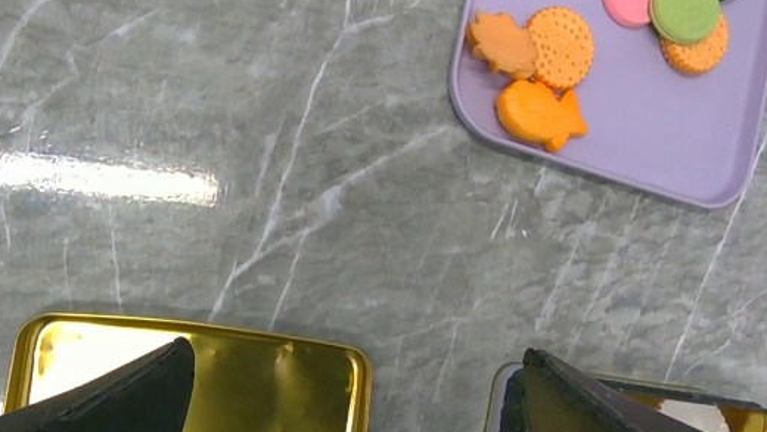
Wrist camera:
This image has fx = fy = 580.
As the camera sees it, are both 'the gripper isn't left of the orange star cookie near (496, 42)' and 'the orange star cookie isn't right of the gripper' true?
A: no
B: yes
A
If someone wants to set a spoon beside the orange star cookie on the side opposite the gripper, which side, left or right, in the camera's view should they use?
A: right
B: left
A
